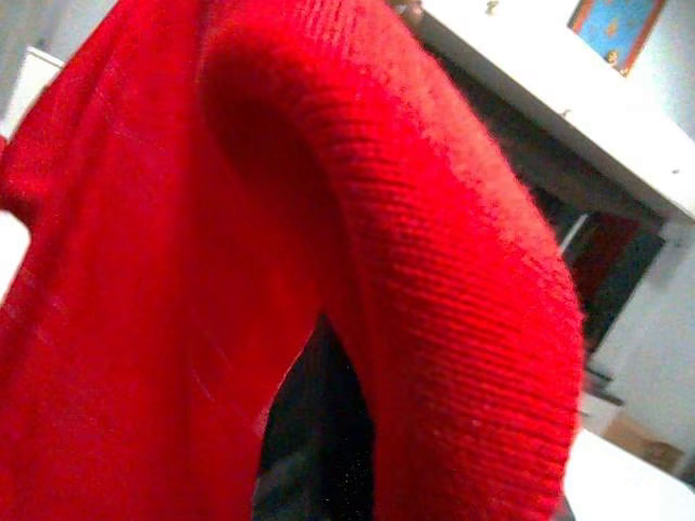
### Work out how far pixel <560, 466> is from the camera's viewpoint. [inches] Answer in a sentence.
The depth is 2.1 in.

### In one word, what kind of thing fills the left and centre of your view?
Garment

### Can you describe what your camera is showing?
A red knitted garment with a ribbed edge fills most of the view, with a white ledge, a pale wall and part of a blue picture in a reddish-brown frame behind it.

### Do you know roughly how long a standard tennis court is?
A standard tennis court is about 23.8 metres long.

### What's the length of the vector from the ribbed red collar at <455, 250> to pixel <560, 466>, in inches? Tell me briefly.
Roughly 1.2 in.

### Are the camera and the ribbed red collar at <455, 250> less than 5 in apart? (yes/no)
yes

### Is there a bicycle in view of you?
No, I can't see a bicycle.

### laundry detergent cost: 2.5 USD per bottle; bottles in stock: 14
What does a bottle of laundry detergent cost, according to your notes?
2.5 USD per bottle

